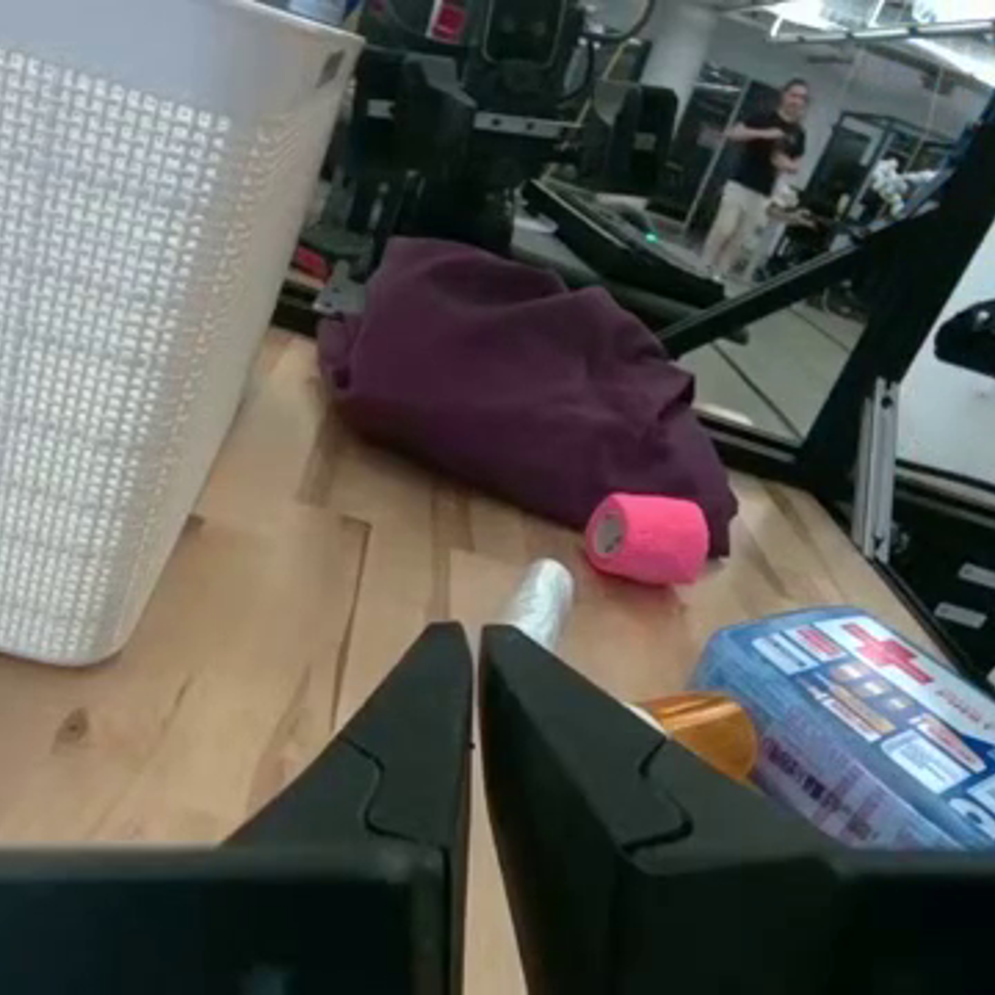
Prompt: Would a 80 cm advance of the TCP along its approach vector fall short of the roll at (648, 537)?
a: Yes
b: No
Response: b

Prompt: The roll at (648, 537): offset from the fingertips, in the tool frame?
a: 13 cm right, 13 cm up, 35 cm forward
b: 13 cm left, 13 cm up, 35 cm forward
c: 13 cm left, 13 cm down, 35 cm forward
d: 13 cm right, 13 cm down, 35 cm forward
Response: d

